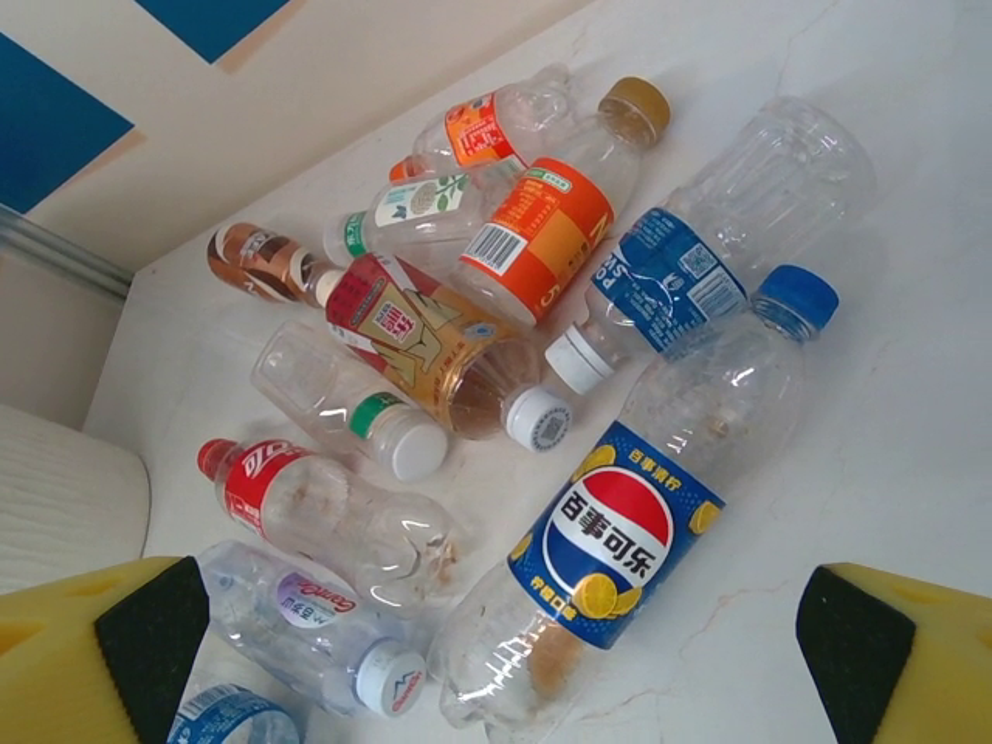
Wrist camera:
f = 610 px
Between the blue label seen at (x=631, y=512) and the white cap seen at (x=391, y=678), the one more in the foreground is the blue label.
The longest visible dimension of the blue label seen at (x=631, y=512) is 7.6 centimetres.
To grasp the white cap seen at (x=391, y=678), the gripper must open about 3.4 centimetres.
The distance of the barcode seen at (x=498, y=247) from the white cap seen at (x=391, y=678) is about 22.3 centimetres.
